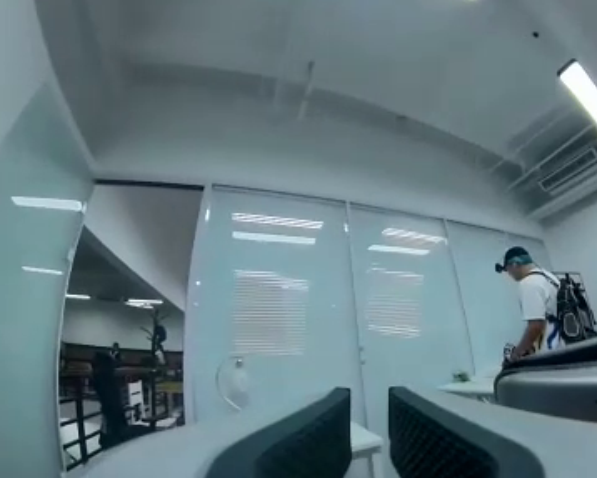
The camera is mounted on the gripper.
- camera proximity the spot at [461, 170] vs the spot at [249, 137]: the spot at [249, 137]
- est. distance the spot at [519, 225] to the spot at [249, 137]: 3.17 meters
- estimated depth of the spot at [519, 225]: 2.34 meters
